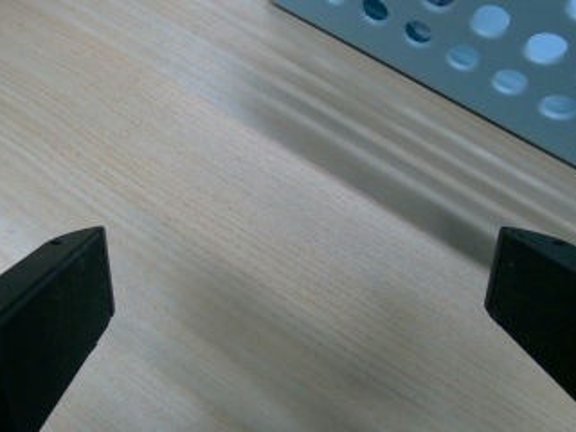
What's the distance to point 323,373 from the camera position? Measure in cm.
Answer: 11.9 centimetres.
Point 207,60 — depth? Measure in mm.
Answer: 142 millimetres.
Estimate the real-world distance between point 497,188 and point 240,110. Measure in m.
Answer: 0.091 metres.
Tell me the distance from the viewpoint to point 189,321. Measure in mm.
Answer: 121 millimetres.
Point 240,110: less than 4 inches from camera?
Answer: No.
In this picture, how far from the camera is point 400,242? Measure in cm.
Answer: 12.9 centimetres.
